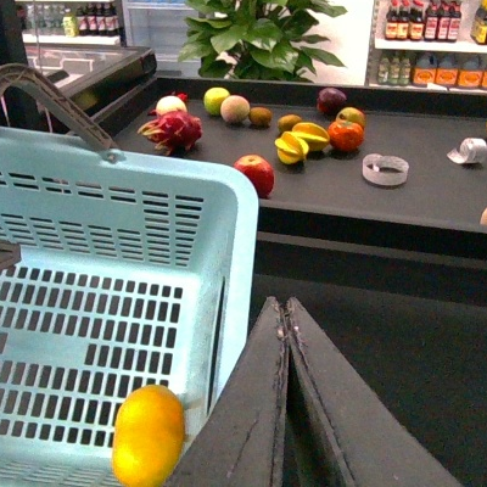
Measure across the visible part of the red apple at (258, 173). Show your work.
Physical size ≈ 8.7 cm
Edge pixels: (243, 156), (271, 188)
Size in the image = √((271 - 243)² + (188 - 156)²) = 43 px
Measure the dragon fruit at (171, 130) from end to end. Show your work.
Physical size ≈ 11.9 cm
Edge pixels: (155, 148), (188, 113)
Size in the image = √((188 - 155)² + (148 - 113)²) = 48 px
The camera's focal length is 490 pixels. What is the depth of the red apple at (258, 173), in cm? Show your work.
Distance = focal length · physical size / size in the image = 490 · 8.7 / 43 = 99.1 cm
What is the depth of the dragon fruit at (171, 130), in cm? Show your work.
Distance = focal length · physical size / size in the image = 490 · 11.9 / 48 = 121.5 cm
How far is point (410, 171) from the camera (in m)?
1.09
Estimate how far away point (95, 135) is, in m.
0.38
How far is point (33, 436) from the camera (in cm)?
46.5
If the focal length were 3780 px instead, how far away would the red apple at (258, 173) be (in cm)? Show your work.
Distance = focal length · physical size / size in the image = 3780 · 8.7 / 43 = 764.8 cm
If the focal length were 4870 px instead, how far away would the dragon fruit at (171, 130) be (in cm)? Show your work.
Distance = focal length · physical size / size in the image = 4870 · 11.9 / 48 = 1207.4 cm
